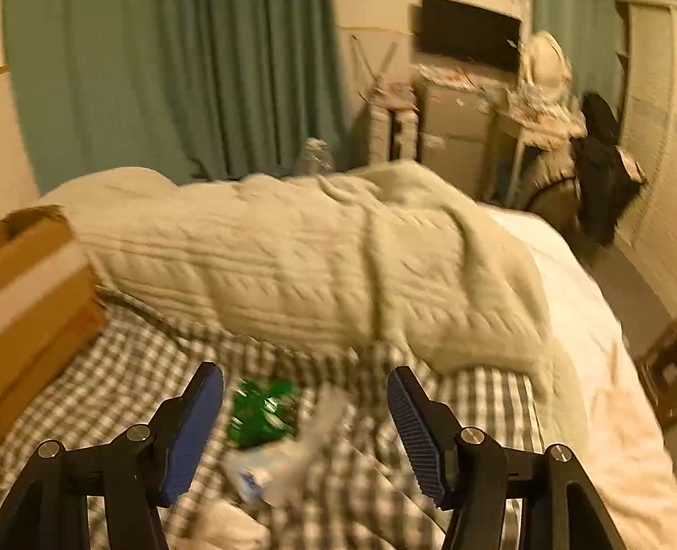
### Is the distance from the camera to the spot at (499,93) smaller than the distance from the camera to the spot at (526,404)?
No.

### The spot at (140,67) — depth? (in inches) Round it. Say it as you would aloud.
Forty-three inches.

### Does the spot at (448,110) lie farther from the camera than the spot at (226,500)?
Yes.

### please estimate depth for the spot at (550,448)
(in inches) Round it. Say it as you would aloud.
Three inches.

